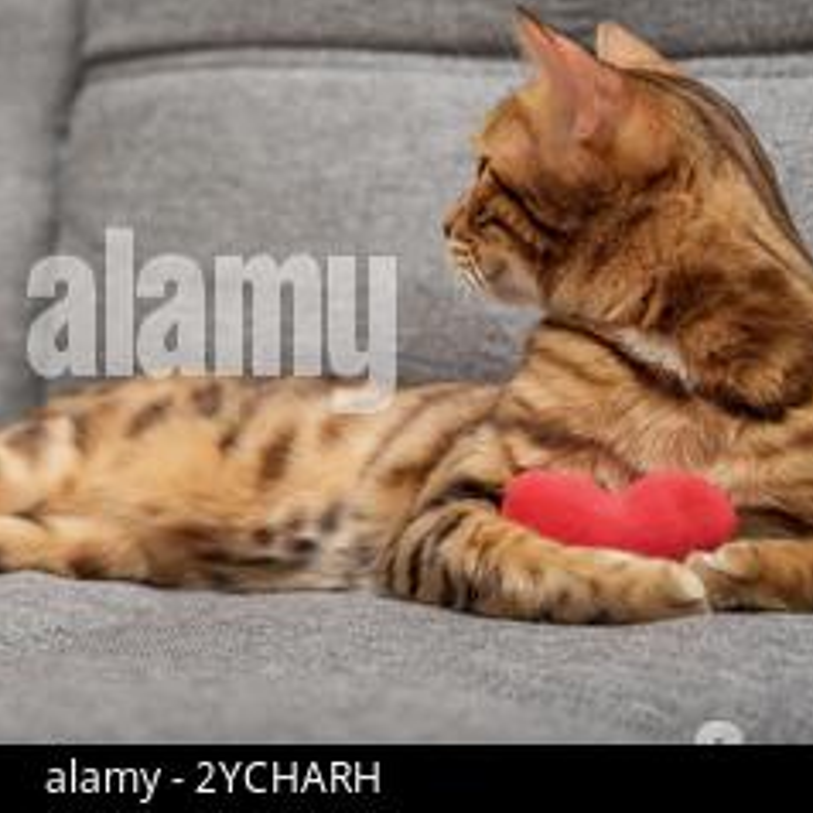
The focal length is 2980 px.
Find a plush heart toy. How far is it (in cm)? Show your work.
Pixel: (623, 514)
Endpoints: (503, 503), (736, 520)
Size in pixels = √((736 - 503)² + (520 - 503)²) = 234 px
Physical size ≈ 10.0 cm
Depth = focal length × physical size / size in pixels = 2980 × 10.0 / 234 = 127.4 cm
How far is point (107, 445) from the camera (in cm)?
157.7
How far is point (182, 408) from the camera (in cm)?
158.5
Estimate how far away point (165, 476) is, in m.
1.55
